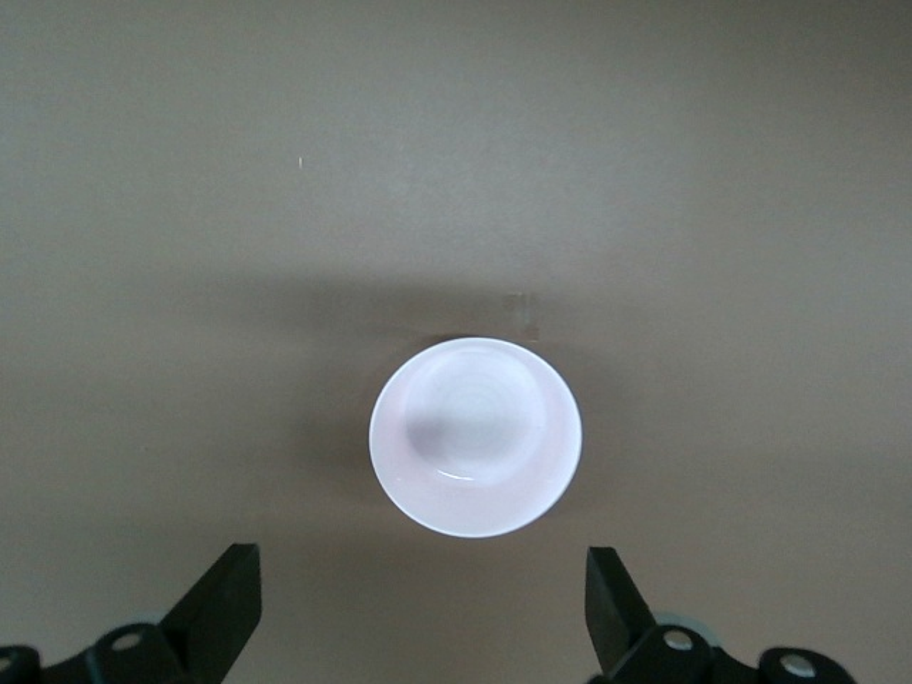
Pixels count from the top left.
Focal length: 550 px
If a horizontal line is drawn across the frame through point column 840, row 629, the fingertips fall above it.
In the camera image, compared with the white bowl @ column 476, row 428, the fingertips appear lower.
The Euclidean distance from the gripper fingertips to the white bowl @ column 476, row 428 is 192 millimeters.
